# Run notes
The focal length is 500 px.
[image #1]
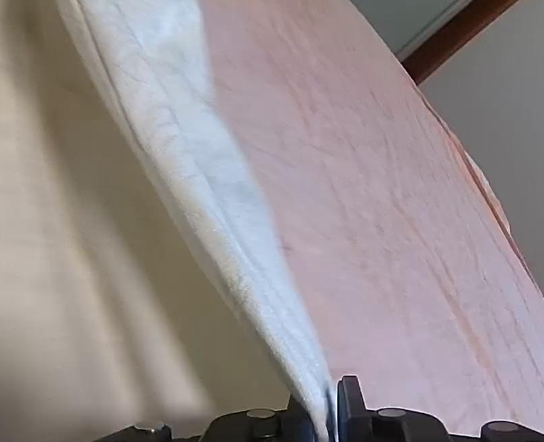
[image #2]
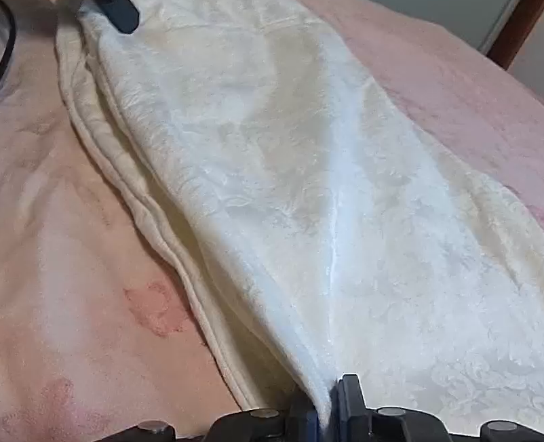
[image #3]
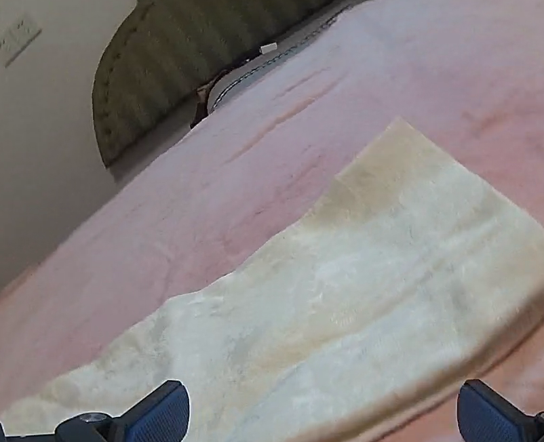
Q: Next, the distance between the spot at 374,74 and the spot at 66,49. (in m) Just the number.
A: 1.3
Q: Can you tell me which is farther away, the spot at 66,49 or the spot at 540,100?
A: spot at 66,49
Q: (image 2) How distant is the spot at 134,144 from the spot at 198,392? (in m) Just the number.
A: 0.1
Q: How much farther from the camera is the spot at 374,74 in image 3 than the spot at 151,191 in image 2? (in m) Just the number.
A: 0.3
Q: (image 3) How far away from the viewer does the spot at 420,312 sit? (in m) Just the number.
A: 0.2
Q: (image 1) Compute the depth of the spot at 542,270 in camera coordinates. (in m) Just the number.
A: 1.2
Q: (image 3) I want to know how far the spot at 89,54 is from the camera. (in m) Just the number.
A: 1.5
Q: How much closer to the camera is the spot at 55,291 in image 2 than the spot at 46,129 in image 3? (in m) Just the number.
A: 1.4
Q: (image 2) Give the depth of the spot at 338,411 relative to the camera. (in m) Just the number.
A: 0.1
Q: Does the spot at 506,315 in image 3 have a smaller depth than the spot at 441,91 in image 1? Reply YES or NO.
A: YES
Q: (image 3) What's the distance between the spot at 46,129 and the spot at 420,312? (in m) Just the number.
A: 1.6
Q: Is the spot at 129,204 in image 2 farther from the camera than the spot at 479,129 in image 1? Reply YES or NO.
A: NO
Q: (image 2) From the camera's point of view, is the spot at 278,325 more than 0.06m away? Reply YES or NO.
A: YES
